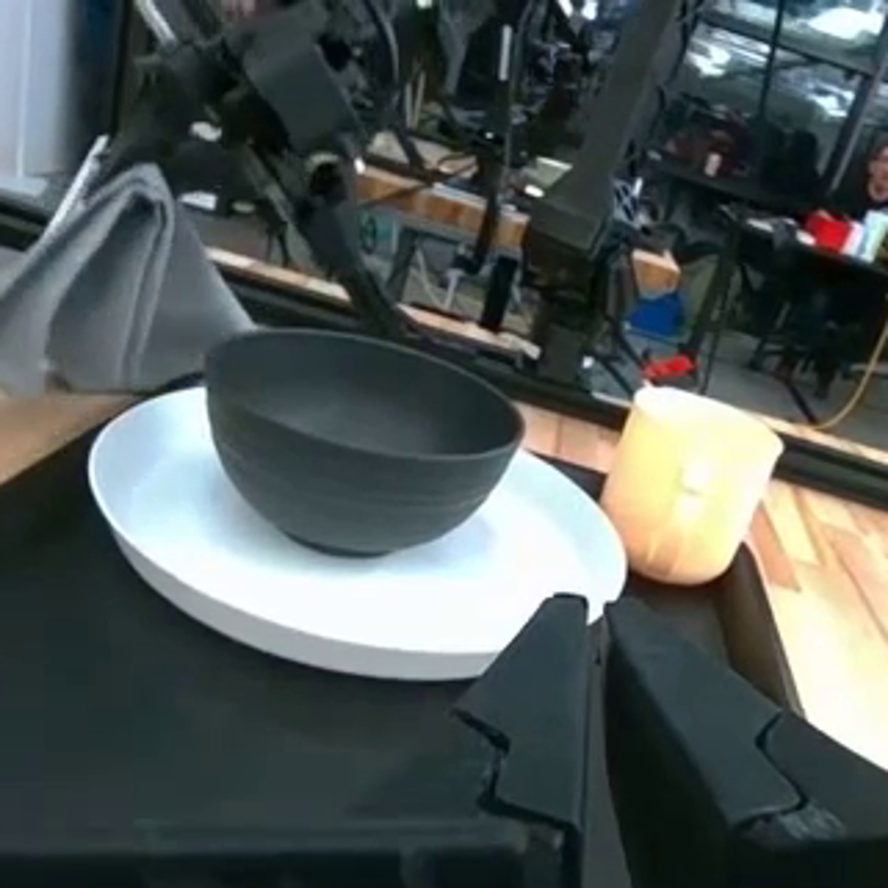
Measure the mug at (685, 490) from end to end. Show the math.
True size ≈ 10.4 cm
Opposite edges: (656, 578), (715, 402)
Size in the image = √((715 − 656)² + (578 − 402)²) = 186 px
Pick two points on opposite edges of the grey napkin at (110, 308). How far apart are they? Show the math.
True size ≈ 13.1 cm
Opposite edges: (2, 389), (199, 242)
Size in the image = √((199 − 2)² + (389 − 242)²) = 246 px
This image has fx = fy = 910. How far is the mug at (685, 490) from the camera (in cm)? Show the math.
Depth = focal length × true size ÷ size in the image = 910 × 10.4 ÷ 186 = 50.9 cm
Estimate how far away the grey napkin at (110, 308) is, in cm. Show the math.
Depth = focal length × true size ÷ size in the image = 910 × 13.1 ÷ 246 = 48.5 cm
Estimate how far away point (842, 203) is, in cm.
422.5
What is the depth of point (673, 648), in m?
0.09
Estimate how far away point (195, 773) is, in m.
0.30
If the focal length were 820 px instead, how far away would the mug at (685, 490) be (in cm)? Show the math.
Depth = focal length × true size ÷ size in the image = 820 × 10.4 ÷ 186 = 45.8 cm
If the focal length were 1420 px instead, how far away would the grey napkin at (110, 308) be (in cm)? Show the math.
Depth = focal length × true size ÷ size in the image = 1420 × 13.1 ÷ 246 = 75.6 cm
